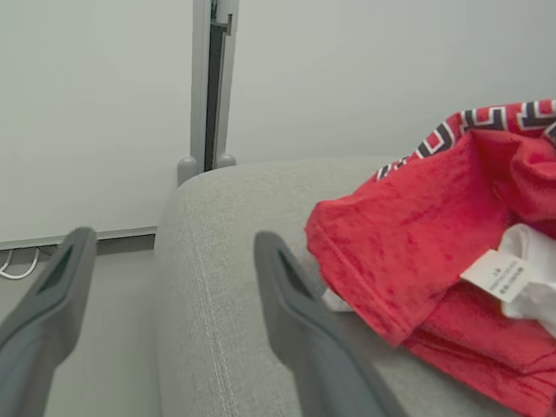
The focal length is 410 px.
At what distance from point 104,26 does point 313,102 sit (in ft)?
1.381

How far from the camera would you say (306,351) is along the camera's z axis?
7.8 centimetres

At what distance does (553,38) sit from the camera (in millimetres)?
962

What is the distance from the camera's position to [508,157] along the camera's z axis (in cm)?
27.9

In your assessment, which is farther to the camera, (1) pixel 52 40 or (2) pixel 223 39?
(2) pixel 223 39

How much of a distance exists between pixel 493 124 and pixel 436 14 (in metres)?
0.641

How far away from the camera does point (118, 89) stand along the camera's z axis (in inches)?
26.44

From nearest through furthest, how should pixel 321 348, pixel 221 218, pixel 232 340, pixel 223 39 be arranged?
1. pixel 321 348
2. pixel 232 340
3. pixel 221 218
4. pixel 223 39

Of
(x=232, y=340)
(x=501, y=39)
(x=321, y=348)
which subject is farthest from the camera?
(x=501, y=39)

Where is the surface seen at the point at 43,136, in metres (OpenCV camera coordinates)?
(-0.422, -0.134, 0.658)

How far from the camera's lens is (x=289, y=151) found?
88.2 cm

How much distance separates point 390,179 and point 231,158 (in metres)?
0.584

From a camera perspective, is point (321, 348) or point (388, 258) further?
point (388, 258)

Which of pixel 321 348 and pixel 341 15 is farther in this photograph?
pixel 341 15

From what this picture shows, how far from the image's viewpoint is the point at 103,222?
79.6 centimetres

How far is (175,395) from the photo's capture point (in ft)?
1.066

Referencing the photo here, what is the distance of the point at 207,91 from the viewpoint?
756 mm

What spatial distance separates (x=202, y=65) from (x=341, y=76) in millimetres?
276

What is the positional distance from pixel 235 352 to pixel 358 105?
0.689 meters

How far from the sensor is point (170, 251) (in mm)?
439

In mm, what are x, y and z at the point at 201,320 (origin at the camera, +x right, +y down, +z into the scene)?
(-64, 95, 334)

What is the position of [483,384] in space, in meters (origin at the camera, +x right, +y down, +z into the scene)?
(0.117, 0.103, 0.261)

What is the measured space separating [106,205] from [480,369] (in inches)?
27.86
